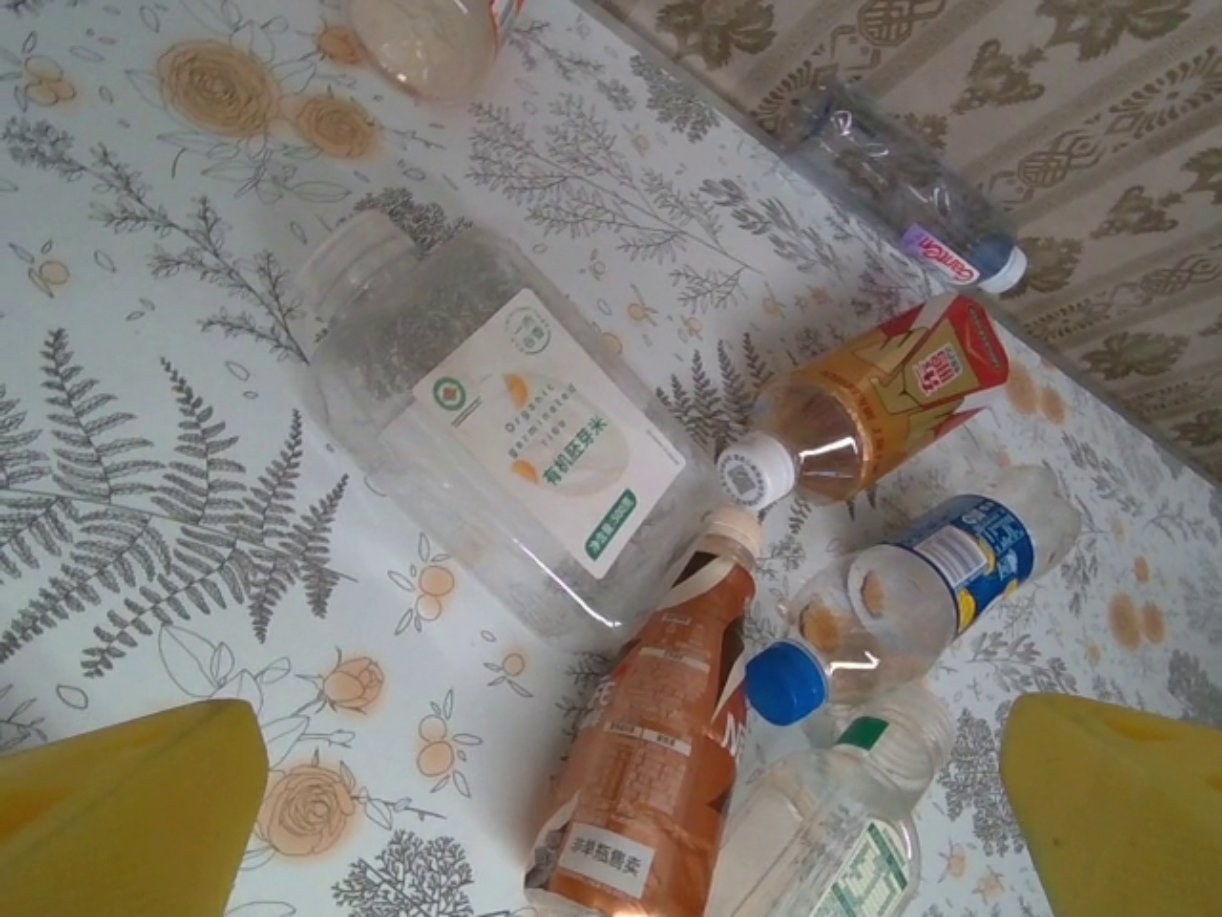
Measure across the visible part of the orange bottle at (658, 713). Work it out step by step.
Real span ~ 5.3 cm
Opposite edges: (594, 699), (743, 733)
Span in pixels = sqrt((743 - 594)**2 + (733 - 699)**2) = 153 px
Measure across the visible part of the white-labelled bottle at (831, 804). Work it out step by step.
Real span ~ 6.4 cm
Opposite edges: (753, 784), (912, 825)
Span in pixels = sqrt((912 - 753)**2 + (825 - 784)**2) = 164 px
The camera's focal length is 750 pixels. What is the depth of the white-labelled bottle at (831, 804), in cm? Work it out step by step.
Distance from the camera = focal length * real span / span in pixels = 750 * 6.4 / 164 = 29.3 cm
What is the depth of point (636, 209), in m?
0.367
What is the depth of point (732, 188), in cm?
40.8
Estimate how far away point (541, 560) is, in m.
0.237
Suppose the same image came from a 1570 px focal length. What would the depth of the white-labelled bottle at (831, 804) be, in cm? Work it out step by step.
Distance from the camera = focal length * real span / span in pixels = 1570 * 6.4 / 164 = 61.3 cm
